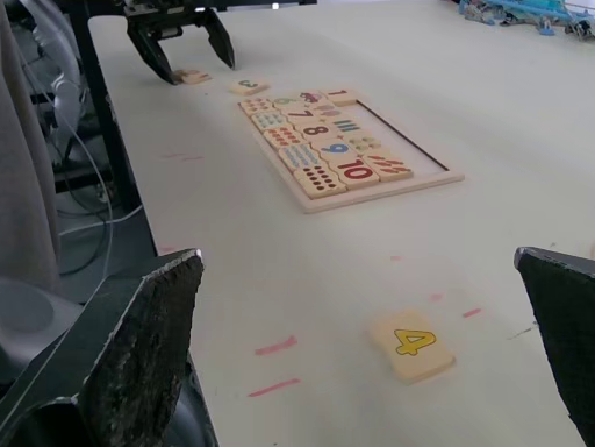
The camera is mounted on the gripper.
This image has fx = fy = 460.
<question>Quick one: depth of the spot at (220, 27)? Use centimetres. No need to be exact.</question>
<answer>Roughly 53 cm.</answer>
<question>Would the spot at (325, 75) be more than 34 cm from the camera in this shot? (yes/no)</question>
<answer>Yes.</answer>
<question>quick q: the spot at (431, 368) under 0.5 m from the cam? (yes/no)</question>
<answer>Yes.</answer>
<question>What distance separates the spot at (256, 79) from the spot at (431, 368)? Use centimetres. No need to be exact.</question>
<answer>Roughly 40 cm.</answer>
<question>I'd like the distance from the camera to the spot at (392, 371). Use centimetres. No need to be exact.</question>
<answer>Roughly 20 cm.</answer>
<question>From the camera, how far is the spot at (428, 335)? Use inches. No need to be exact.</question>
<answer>Roughly 9 in.</answer>
